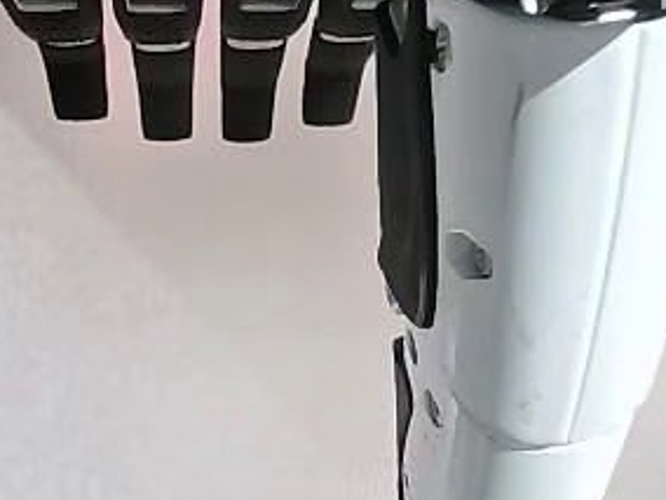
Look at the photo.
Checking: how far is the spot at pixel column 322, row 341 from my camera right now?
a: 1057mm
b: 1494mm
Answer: a
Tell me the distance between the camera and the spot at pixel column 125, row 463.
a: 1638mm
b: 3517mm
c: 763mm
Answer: c
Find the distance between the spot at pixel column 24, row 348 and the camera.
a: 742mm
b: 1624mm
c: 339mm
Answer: a
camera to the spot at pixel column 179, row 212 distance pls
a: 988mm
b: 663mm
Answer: a
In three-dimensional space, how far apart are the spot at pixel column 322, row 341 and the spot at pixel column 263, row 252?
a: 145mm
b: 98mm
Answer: a
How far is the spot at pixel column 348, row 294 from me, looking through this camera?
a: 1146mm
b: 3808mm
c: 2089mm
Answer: a
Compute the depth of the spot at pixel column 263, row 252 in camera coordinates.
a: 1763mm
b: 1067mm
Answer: b
